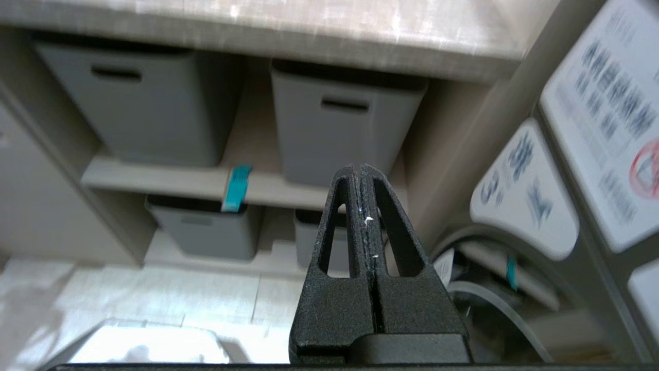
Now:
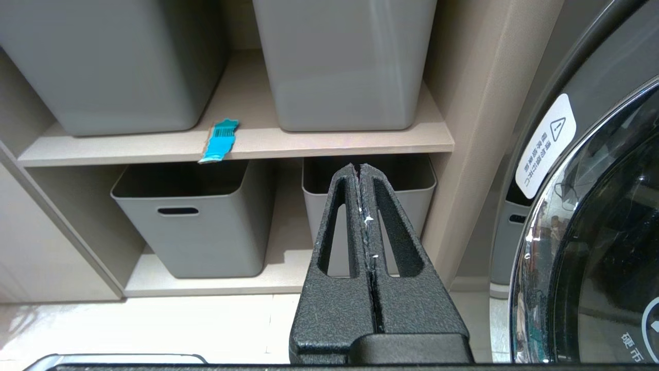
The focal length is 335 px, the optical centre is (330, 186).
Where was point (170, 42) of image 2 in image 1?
[208, 119]
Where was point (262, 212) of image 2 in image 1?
[259, 214]
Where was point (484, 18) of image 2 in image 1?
[435, 154]
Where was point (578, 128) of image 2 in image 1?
[451, 275]
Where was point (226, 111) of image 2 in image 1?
[241, 152]
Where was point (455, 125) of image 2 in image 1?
[410, 200]
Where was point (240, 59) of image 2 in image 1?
[254, 89]
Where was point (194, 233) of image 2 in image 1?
[206, 233]
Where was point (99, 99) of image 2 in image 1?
[148, 146]
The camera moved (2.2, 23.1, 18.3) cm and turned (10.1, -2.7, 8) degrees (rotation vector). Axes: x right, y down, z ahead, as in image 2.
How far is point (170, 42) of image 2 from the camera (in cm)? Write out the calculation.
Same point in image 1: (208, 119)
Lens distortion: small
Without the rotation = (208, 119) rotated by (-10.1, 2.7, -8) degrees = (223, 195)
Parallax in y = 195 − 42 = 153 px
Pixels from centre = 195 − 186 = 9 px
Depth = (focal length × move down − pixels from centre × move ahead) / parallax = (335 × 23.1 − 9 × 18.3) / 153 = (7738.5 − 164.7) / 153 = 7573.8 / 153 = 49.5 cm
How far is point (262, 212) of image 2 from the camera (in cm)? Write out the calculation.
Same point in image 1: (259, 214)
Lens distortion: small
Without the rotation = (259, 214) rotated by (-10.1, 2.7, -8) degrees = (282, 283)
Parallax in y = 283 − 212 = 71 px
Pixels from centre = 283 − 186 = 97 px
Depth = (focal length × move down − pixels from centre × move ahead) / parallax = (335 × 23.1 − 97 × 18.3) / 71 = (7738.5 − 1775.1) / 71 = 5963.4 / 71 = 84.0 cm
